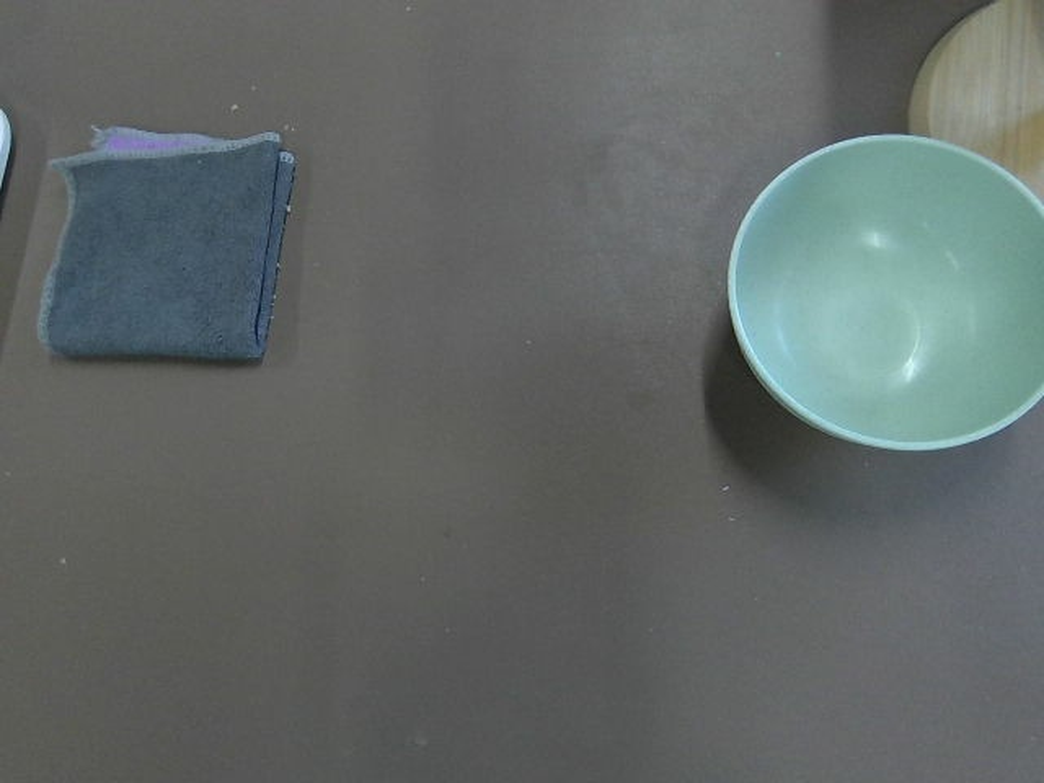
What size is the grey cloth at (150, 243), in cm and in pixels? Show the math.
Physical size ≈ 12.5 cm
Edge pixels: (60, 241), (280, 248)
Size in pixels = √((280 − 60)² + (248 − 241)²) = 220 px
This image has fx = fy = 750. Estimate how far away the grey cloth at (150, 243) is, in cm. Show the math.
Distance from the camera = focal length × physical size / size in pixels = 750 × 12.5 / 220 = 42.6 cm
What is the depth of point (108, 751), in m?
0.359
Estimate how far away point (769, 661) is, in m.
0.330
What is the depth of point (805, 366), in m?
0.342
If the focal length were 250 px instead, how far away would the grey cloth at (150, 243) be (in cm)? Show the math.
Distance from the camera = focal length × physical size / size in pixels = 250 × 12.5 / 220 = 14.2 cm
